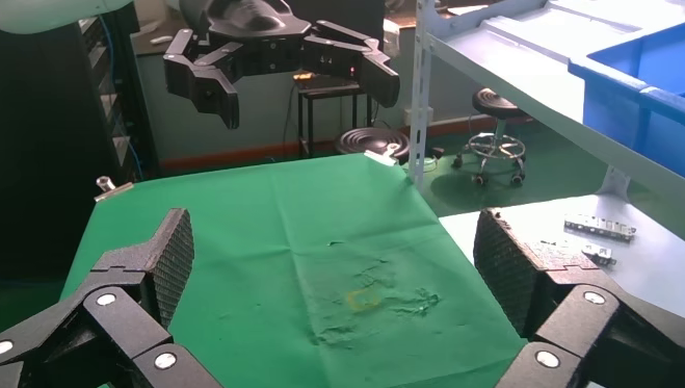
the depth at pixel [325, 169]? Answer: 929 mm.
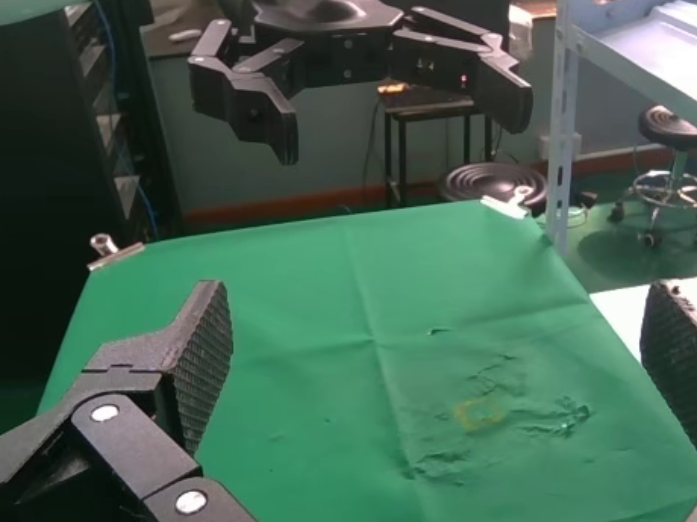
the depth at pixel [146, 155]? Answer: 2240 mm.
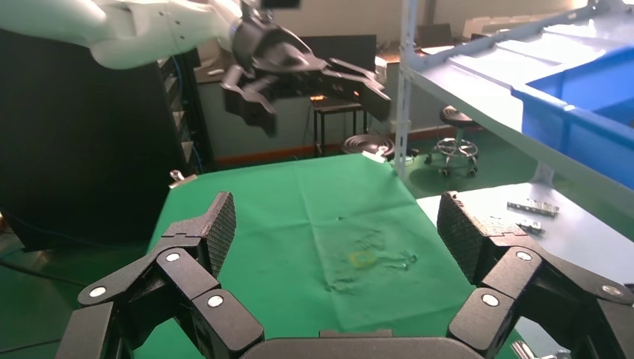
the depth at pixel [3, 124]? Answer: 1496 mm.
